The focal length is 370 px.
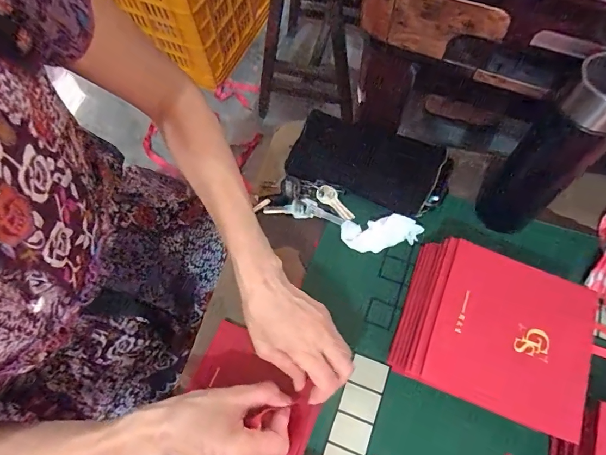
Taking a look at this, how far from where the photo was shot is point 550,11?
0.295m

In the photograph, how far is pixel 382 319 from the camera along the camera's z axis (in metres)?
0.432

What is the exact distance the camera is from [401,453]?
0.377 m

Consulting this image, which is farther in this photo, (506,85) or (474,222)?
(474,222)

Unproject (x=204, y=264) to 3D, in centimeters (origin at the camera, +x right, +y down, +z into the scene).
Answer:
(-15.0, 5.6, 56.5)

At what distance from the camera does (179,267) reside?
532 mm

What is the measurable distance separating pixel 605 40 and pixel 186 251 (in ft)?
1.693

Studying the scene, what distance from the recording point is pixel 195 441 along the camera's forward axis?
1.024ft

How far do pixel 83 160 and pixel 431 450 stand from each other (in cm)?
43.3

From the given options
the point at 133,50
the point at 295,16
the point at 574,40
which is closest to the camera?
the point at 574,40

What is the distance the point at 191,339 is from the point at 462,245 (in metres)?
0.431

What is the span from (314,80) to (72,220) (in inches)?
31.30

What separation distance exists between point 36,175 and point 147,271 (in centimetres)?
23.6

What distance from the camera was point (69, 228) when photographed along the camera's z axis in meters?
0.301

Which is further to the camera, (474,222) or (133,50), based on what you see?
(474,222)

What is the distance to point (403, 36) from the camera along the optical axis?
378mm

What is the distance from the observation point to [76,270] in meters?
0.323

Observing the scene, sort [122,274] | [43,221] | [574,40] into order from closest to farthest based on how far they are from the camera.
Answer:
1. [43,221]
2. [574,40]
3. [122,274]

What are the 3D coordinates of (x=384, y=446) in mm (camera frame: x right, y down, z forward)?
(83, 223, 380)

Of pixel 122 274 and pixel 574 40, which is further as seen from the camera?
pixel 122 274

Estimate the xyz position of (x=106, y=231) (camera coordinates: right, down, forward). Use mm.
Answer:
(-184, 3, 349)

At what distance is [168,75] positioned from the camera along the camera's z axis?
0.382 m

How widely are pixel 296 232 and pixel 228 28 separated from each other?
0.991 m
